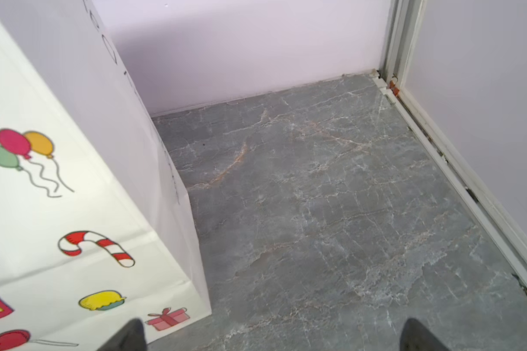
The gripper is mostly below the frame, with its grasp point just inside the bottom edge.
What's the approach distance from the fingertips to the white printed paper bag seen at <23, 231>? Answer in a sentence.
To be level with the white printed paper bag seen at <23, 231>, the gripper must still advance 0.046 m.
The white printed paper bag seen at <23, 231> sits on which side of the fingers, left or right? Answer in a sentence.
With respect to the fingers, the white printed paper bag seen at <23, 231> is located on the left.
